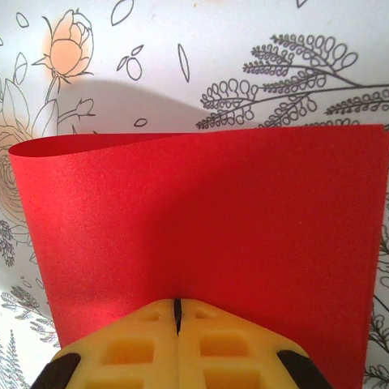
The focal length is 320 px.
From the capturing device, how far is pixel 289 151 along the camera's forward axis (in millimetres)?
65

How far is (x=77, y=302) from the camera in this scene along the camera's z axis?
0.333 feet

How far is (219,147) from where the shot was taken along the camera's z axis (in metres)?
0.070

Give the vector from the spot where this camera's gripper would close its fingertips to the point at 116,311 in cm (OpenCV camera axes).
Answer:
(-1.9, 0.1, 0.4)

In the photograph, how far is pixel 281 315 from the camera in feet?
0.259

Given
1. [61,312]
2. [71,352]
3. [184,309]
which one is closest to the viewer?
[71,352]

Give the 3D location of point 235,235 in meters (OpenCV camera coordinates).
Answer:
(0.010, 0.010, 0.076)

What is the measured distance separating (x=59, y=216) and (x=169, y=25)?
0.061 meters

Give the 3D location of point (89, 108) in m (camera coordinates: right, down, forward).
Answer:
(-0.031, -0.025, 0.090)

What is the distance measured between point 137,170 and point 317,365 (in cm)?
6.5

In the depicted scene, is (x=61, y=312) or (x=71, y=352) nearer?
(x=71, y=352)

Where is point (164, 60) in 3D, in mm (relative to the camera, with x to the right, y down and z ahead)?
(-7, -32, 75)

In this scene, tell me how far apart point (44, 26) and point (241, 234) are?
82 mm

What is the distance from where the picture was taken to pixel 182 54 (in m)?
0.073

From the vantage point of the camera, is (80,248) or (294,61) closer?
(294,61)

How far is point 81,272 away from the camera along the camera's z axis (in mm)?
96

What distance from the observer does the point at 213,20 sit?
0.222ft

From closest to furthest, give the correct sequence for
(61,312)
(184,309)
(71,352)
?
(71,352) → (184,309) → (61,312)

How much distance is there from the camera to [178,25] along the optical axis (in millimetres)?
71

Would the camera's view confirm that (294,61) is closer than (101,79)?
Yes

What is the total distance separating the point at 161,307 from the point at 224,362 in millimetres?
27

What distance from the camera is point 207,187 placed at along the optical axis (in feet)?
0.243

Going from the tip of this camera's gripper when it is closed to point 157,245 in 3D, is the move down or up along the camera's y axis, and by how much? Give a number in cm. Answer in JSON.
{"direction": "up", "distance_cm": 2.2}

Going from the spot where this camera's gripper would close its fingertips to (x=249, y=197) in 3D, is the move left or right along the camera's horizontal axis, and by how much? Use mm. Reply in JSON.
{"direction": "right", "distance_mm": 17}

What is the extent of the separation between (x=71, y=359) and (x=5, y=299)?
11.4 centimetres

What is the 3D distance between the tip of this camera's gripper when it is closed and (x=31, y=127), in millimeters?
78

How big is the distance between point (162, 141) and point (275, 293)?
4.5cm
